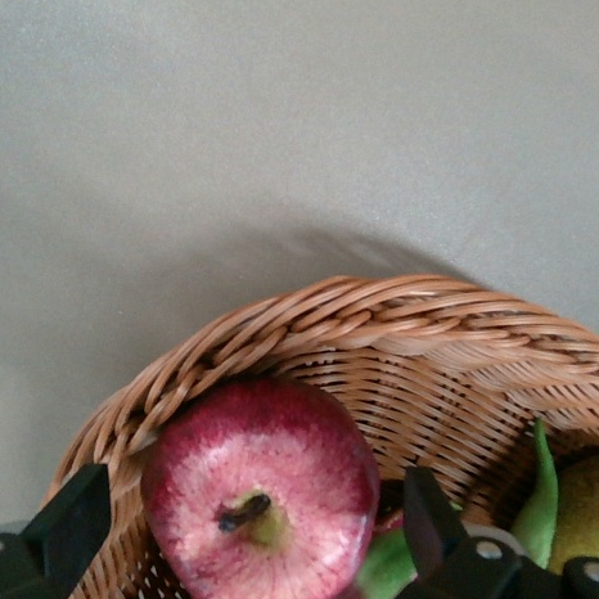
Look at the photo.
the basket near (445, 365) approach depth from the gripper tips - 2.1 inches
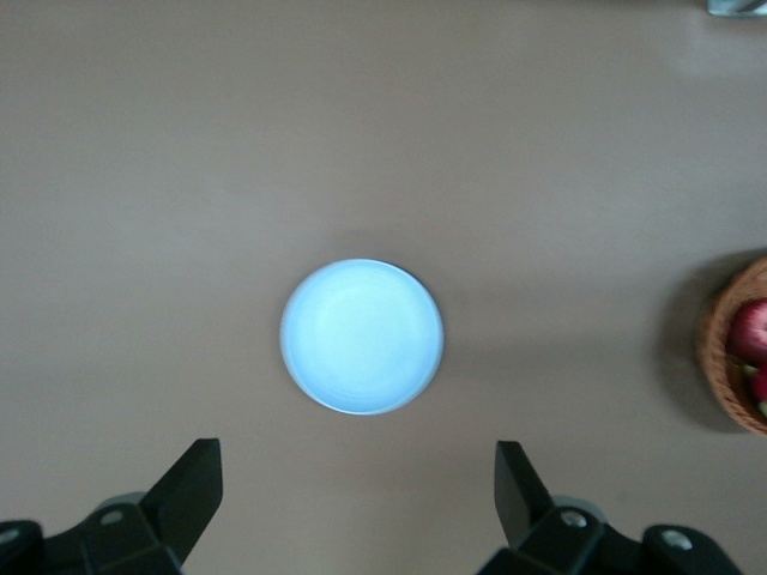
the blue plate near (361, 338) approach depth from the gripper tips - 17.2 inches
